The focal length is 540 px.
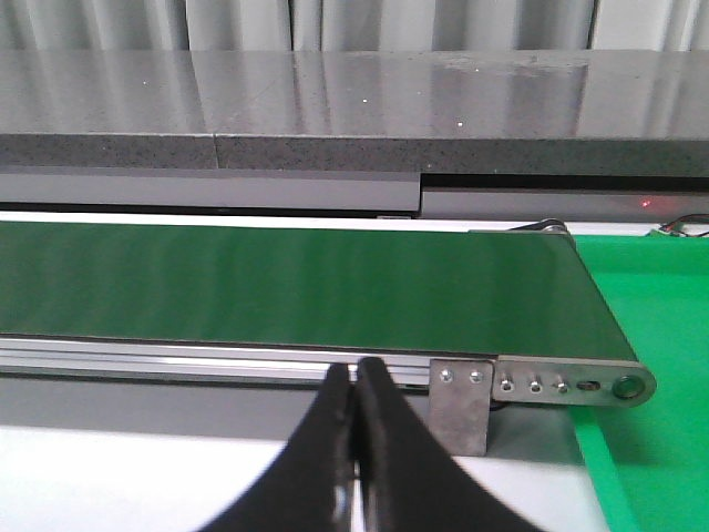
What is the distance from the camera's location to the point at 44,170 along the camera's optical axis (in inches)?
24.74

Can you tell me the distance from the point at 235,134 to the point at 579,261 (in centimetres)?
37.0

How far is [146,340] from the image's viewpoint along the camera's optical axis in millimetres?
308

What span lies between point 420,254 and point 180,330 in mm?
173

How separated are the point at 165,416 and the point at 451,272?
20.9 centimetres

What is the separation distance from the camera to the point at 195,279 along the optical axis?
36.4 cm

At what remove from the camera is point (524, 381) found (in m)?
0.288

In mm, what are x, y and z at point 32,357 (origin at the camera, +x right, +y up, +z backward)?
(-183, -60, -317)

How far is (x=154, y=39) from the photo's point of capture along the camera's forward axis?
3.928ft

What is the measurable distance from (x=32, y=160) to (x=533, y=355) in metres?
0.583

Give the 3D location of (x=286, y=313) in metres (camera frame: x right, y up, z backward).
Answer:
(-0.039, -0.036, -0.329)

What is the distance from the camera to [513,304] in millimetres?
333

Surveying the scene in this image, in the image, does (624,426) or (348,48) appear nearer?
(624,426)

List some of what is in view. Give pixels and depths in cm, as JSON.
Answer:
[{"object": "green mat", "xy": [653, 323], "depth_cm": 42.6}]

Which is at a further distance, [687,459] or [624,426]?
[624,426]

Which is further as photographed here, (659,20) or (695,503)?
(659,20)

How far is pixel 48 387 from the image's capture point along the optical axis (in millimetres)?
379

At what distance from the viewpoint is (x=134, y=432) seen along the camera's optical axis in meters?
0.342
